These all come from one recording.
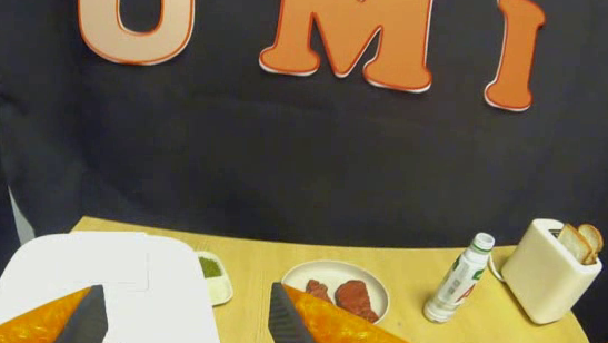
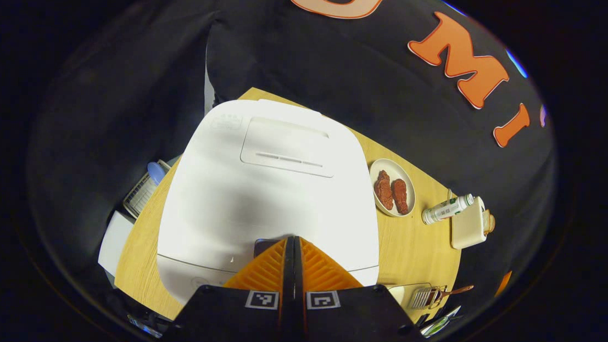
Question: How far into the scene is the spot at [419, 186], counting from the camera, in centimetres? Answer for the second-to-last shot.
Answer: 77.3

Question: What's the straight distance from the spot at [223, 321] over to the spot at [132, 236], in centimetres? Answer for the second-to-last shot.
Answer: 23.1

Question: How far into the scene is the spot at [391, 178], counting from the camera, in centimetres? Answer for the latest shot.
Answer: 51.4

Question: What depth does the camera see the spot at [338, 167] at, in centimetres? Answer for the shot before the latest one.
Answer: 75.8

